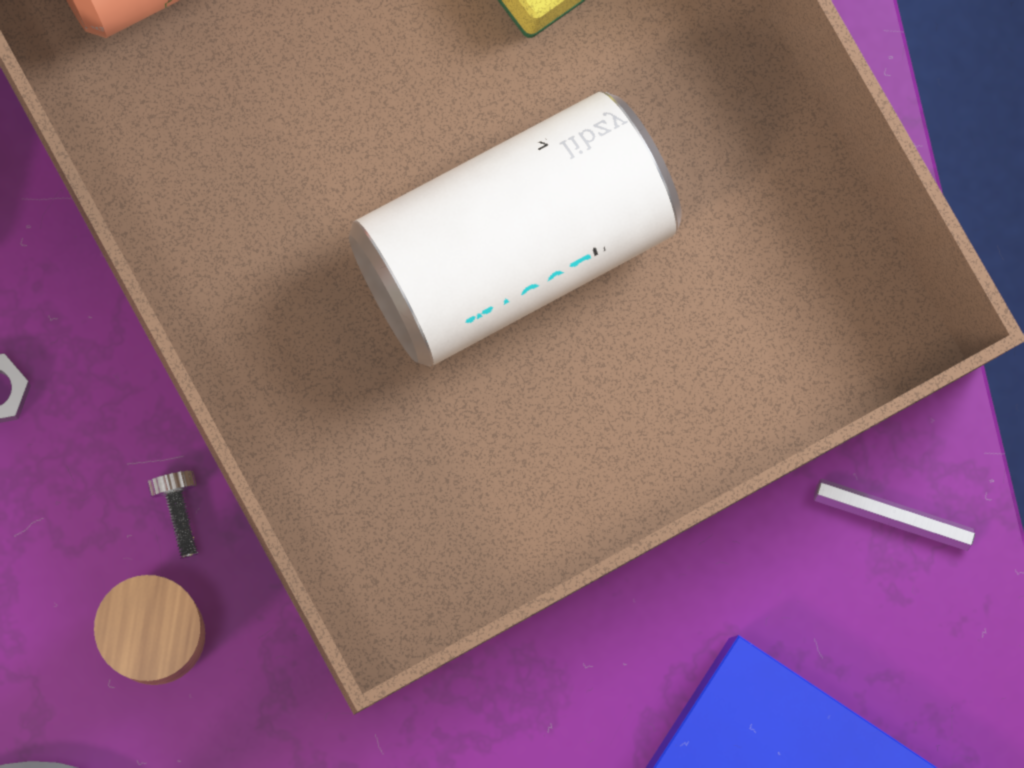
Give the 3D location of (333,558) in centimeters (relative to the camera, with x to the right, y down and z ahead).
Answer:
(-7.3, 7.1, 113.3)

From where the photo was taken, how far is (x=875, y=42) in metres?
1.183

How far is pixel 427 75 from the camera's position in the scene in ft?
3.816

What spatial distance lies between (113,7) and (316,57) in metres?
0.094

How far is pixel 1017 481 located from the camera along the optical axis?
1.817 meters

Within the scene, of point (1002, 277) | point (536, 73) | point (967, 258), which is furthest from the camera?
point (1002, 277)

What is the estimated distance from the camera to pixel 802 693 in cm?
111.5

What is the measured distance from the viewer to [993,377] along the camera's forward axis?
1.825 meters

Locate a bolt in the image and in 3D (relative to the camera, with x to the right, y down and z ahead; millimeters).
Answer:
(177, 506), at (-135, 50, 1122)

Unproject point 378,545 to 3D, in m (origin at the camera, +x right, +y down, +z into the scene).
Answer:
(-0.055, 0.066, 1.135)

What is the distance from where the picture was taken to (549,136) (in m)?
1.105

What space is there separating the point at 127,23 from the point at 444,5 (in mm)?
135

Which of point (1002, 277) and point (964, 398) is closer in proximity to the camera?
point (964, 398)

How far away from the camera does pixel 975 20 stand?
1.857 m

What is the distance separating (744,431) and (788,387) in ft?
0.087

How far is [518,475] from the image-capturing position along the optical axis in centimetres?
114.3

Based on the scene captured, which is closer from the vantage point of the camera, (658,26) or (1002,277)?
(658,26)

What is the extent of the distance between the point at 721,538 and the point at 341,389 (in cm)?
16.9
